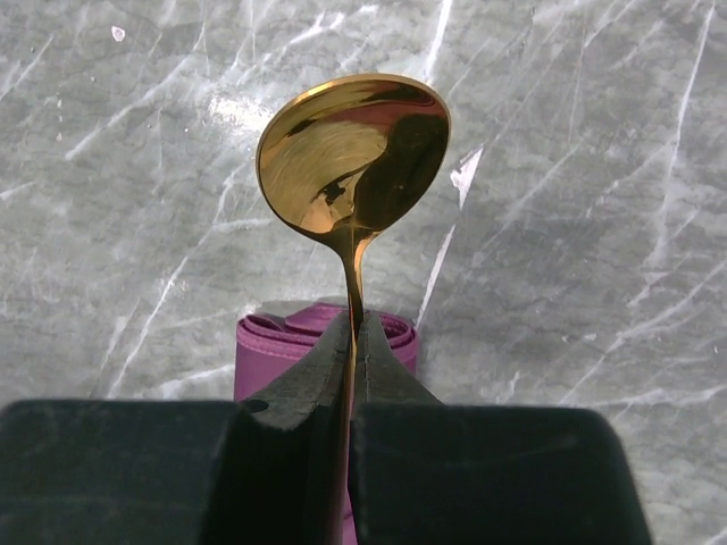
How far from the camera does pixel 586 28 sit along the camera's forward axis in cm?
18.8

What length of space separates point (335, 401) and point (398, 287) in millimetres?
139

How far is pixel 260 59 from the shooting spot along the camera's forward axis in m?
0.205

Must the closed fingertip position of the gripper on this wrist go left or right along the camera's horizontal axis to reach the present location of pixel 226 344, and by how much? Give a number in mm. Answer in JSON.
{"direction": "left", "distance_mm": 70}

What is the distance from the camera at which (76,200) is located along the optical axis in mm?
226

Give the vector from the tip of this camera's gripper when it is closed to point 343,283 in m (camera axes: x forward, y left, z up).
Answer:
(0.069, 0.008, 0.012)

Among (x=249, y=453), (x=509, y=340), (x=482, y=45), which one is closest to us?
(x=249, y=453)

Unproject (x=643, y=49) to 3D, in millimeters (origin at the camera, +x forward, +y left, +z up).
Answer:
(187, -115, 93)

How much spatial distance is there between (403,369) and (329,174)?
0.046 meters

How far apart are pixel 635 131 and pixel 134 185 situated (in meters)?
0.236

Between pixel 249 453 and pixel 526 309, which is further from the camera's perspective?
pixel 526 309

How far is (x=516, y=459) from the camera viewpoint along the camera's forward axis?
0.031 meters

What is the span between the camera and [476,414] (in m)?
0.033

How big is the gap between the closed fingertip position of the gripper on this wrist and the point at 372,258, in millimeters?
70

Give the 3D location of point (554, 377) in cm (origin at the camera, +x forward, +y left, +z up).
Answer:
(21.5, -8.8, -5.2)

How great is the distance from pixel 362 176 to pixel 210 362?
16.9cm

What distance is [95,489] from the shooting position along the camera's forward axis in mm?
30

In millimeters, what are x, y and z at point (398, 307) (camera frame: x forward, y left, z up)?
(217, -13, -18)

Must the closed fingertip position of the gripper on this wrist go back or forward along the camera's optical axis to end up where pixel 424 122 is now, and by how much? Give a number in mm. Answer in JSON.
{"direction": "back", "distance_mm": 55}

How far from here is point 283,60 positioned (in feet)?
0.669

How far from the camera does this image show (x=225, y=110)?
0.210 metres

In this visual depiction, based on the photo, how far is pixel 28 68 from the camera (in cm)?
21.7

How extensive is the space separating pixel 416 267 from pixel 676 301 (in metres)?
0.120

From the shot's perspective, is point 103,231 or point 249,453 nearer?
point 249,453

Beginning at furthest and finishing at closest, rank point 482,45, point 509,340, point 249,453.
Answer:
point 509,340 > point 482,45 > point 249,453

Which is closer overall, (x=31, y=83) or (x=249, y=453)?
(x=249, y=453)

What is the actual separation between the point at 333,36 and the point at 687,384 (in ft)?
0.755
